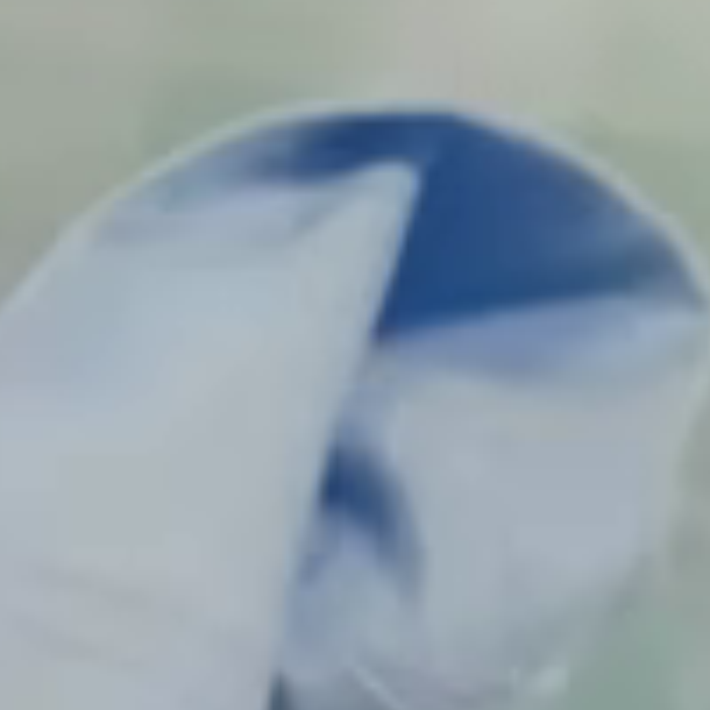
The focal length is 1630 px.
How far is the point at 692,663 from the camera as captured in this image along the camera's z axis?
31.1 cm

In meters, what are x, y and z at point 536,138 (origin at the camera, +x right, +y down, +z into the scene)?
(0.033, -0.040, 0.315)

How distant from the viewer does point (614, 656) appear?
1.027 feet

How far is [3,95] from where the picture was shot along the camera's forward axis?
334mm

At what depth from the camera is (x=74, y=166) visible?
1.087 ft

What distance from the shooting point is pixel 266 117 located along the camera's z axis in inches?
12.74

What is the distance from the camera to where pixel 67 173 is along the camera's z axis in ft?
1.09

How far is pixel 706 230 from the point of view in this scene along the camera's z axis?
311 millimetres

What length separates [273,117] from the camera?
1.060ft

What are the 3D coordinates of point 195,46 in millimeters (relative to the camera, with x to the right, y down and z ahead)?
(-32, -61, 328)

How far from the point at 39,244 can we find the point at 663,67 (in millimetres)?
125

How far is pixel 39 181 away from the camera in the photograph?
33.2cm

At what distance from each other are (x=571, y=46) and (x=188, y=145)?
0.246 feet

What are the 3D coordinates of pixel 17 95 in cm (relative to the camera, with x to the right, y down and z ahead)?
(-6.9, -5.3, 33.4)

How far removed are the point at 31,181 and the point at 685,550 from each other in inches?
5.83
